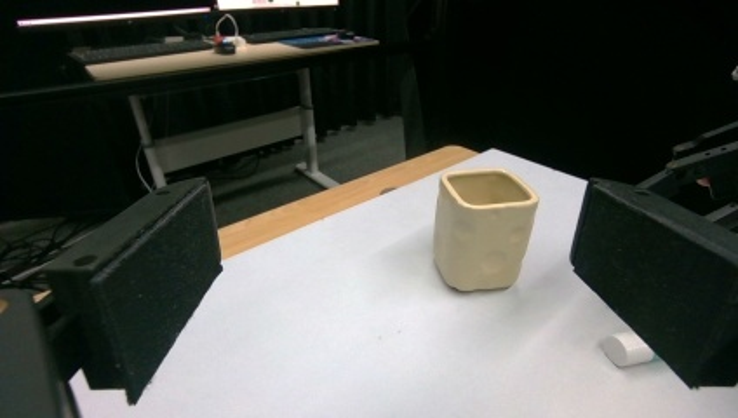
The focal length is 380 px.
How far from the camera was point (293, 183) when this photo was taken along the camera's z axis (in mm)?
2080

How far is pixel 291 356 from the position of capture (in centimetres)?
33.9

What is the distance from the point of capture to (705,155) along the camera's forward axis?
30.5cm

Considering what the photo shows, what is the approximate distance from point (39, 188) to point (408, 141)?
1.613m

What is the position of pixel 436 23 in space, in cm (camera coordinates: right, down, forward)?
(26.5, -73.6, 148.9)

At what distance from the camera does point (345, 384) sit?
0.313 m

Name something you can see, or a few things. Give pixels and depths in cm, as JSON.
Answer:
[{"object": "cup", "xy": [484, 229], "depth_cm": 35.4}]

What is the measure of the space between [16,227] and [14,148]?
18.94 inches

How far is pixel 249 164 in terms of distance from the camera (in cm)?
231.5

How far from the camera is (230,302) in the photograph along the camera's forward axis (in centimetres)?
39.7

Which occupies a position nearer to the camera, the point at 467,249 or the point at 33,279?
the point at 467,249

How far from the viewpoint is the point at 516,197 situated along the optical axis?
1.284 feet

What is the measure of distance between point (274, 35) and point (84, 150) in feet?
2.990

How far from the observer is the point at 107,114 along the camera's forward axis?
1.630m

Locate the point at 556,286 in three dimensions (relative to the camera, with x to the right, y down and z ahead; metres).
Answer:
(0.203, 0.083, 0.408)

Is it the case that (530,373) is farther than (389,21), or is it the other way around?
(389,21)

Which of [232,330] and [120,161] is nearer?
[232,330]

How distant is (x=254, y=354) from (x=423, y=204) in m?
0.321
